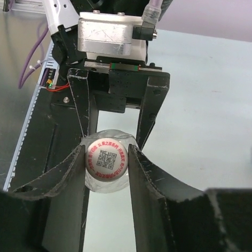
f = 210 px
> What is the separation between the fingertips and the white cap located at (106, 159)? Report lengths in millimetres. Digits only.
15
